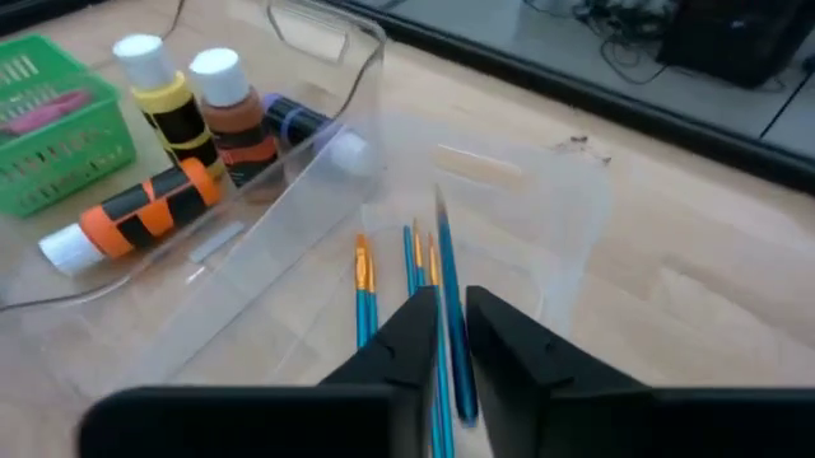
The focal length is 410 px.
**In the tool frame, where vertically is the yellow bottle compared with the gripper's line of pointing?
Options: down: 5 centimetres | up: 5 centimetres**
up: 5 centimetres

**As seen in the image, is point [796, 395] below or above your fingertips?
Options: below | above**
below

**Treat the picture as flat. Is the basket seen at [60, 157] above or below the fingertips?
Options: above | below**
above

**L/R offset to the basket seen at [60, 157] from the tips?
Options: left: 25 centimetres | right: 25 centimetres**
left: 25 centimetres

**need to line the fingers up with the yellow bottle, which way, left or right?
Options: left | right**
left

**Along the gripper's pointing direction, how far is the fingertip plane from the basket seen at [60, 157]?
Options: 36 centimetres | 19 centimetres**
19 centimetres

